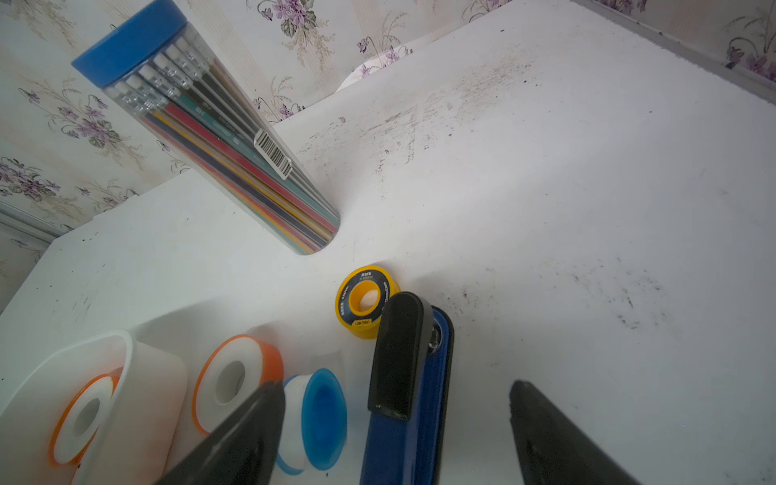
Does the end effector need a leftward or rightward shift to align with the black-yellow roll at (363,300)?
Left.
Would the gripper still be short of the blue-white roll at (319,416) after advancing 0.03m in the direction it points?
Yep.
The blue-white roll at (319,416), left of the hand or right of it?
Left.
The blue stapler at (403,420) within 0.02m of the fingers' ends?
Nope.
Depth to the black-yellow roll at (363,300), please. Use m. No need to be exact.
Around 0.23m.
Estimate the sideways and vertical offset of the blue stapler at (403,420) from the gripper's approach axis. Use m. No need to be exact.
Right 0.01m, down 0.05m.
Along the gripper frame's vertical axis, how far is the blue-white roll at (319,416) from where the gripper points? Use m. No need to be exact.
Down 0.08m.
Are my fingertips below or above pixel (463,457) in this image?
Above.
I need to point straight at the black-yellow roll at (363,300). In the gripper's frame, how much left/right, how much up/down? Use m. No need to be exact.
Left 0.02m, down 0.06m.
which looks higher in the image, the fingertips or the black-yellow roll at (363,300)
The black-yellow roll at (363,300).
